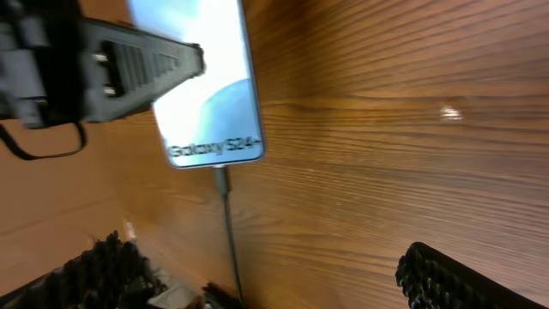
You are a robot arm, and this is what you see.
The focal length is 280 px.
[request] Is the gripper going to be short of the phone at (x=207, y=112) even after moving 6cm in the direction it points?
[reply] yes
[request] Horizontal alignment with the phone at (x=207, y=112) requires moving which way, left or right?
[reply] To line up with the phone at (x=207, y=112), the gripper must shift left.
